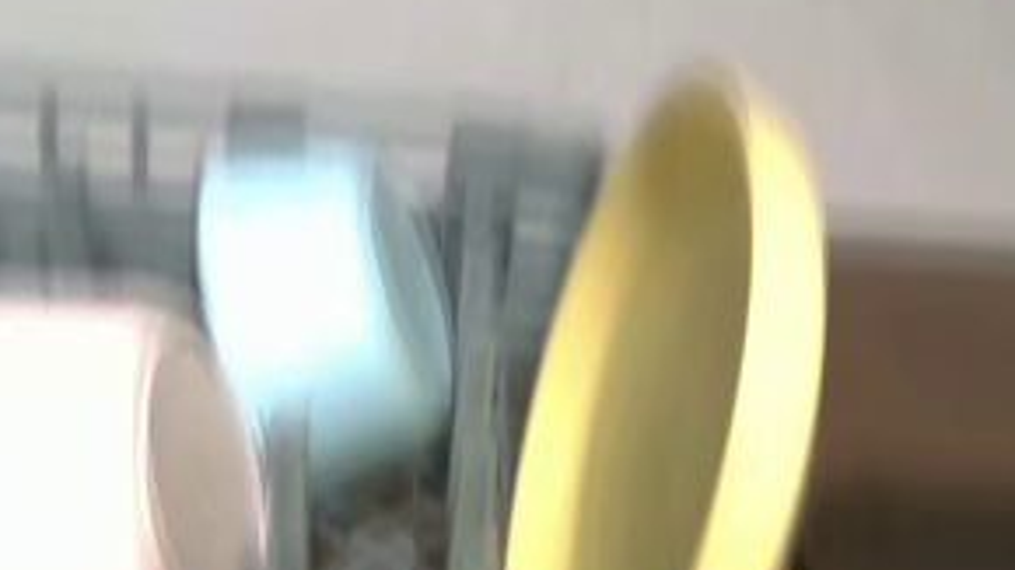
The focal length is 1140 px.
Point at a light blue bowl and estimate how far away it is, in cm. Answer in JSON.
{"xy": [316, 267], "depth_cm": 34.0}
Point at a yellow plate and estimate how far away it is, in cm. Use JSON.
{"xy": [673, 403], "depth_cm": 32.0}
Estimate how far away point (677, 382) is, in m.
0.32
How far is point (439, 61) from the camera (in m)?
0.60
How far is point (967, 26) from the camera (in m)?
0.60
